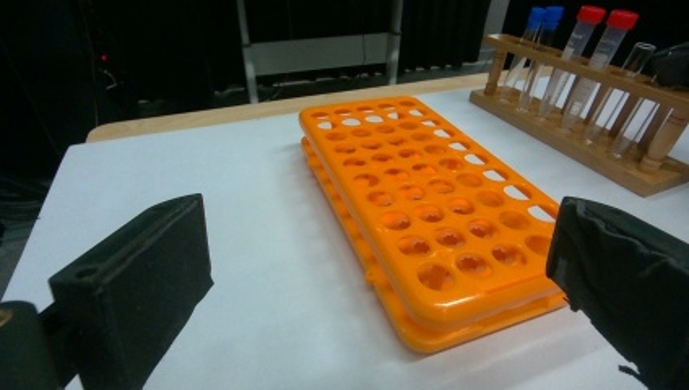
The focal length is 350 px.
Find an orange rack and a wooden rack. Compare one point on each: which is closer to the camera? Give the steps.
Orange rack: at (446, 218), depth ~ 21.1 cm
Wooden rack: at (647, 171), depth ~ 31.6 cm
Depths: 21.1 < 31.6
Answer: orange rack
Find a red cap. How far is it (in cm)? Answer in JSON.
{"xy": [623, 20], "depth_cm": 31.0}
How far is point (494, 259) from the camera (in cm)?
18.5
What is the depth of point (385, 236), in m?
0.197
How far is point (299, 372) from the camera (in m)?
0.185
